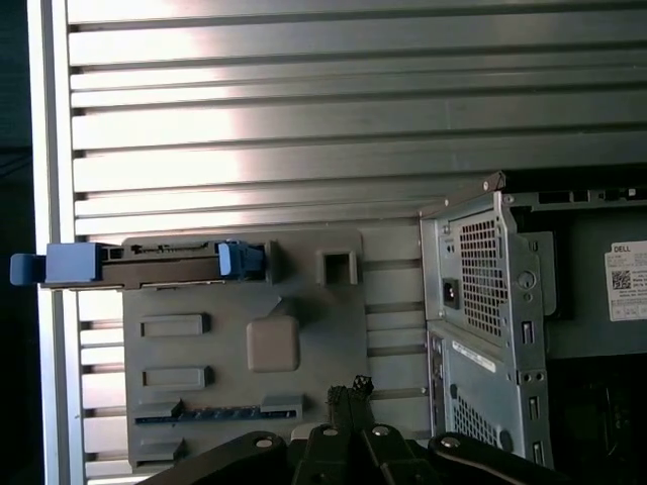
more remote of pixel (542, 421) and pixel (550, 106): pixel (550, 106)
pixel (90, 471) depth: 35.8 cm
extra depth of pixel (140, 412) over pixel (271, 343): 11.0 cm
